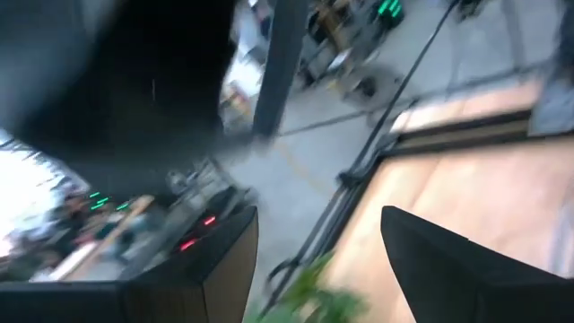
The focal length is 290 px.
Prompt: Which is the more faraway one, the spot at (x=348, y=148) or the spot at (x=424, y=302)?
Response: The spot at (x=348, y=148).

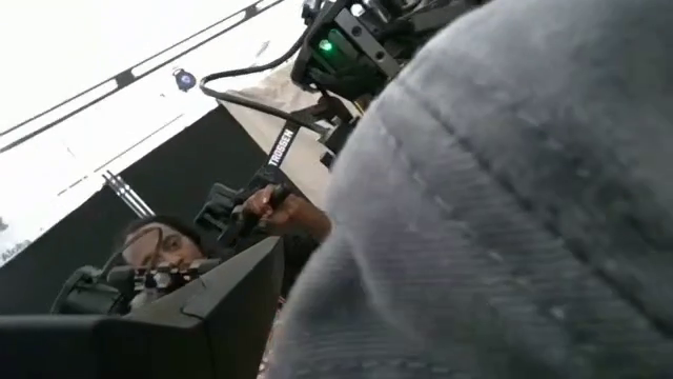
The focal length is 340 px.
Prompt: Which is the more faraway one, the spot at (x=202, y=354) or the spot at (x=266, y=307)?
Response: The spot at (x=266, y=307).

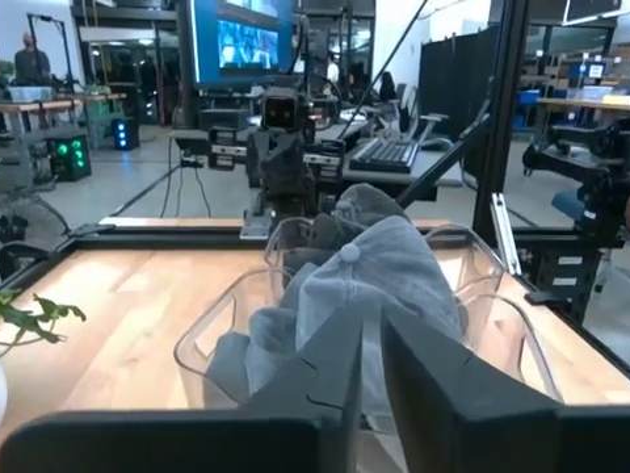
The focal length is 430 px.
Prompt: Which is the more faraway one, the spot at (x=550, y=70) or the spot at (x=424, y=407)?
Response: The spot at (x=550, y=70).

